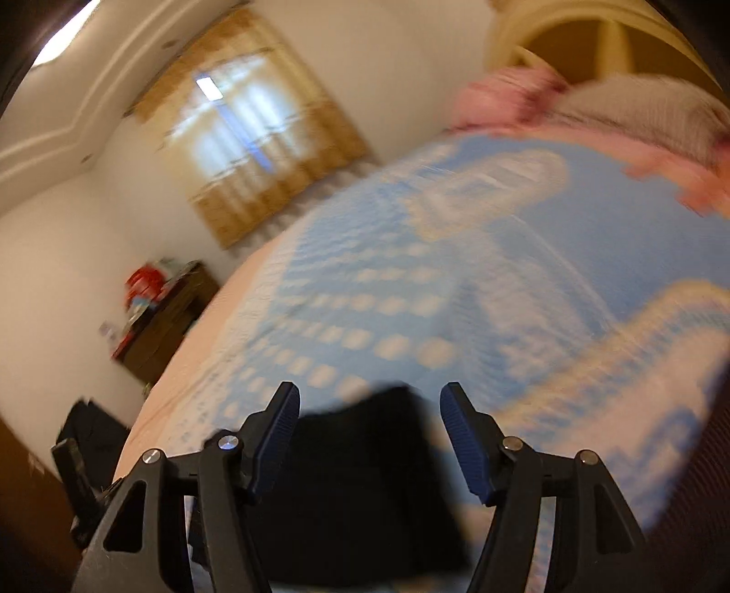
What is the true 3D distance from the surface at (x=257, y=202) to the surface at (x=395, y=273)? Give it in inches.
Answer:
86.5
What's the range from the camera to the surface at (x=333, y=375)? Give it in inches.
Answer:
12.3
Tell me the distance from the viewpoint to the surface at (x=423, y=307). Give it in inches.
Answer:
12.4
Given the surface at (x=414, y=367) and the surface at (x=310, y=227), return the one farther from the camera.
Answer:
surface at (x=310, y=227)
